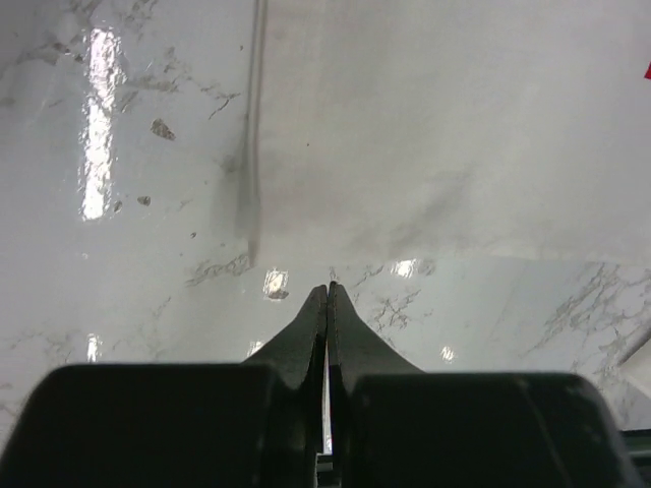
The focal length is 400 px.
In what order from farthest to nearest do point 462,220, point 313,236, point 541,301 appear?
point 541,301
point 462,220
point 313,236

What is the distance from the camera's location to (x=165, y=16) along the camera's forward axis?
0.154 m

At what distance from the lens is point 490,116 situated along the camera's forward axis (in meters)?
0.215

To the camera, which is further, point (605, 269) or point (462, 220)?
point (605, 269)

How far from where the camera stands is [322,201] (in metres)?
0.208

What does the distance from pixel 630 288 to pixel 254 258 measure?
0.306 m

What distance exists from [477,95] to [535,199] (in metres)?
0.084

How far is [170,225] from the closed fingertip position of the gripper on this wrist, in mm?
90

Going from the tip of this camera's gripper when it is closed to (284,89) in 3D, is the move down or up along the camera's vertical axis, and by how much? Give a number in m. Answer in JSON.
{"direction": "up", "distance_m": 0.089}

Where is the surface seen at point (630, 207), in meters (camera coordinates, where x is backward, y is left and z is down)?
(-0.279, -0.212, -0.027)

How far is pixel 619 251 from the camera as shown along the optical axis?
0.975 feet

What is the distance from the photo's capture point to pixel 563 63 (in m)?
0.213

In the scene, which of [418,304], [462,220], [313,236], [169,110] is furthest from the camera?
[418,304]

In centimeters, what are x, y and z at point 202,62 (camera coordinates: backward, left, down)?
(-16.4, 5.3, -7.6)

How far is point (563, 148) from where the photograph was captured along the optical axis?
0.238 metres

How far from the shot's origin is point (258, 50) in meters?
0.169

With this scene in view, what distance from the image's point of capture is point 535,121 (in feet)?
0.736

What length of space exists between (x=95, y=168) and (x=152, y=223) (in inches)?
1.31

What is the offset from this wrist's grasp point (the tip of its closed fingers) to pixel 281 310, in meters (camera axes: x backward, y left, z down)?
(-0.082, 0.027, 0.019)

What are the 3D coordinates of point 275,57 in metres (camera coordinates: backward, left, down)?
(-0.172, 0.024, -0.081)

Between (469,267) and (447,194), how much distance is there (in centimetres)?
5.8

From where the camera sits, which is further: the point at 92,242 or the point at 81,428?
the point at 92,242

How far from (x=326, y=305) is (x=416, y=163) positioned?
0.399ft

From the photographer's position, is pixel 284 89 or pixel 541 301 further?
pixel 541 301

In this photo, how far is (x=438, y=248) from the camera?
0.803 ft

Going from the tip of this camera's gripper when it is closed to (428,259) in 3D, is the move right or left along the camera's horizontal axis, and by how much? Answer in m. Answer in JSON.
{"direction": "right", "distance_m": 0.062}

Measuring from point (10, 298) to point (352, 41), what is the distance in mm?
197
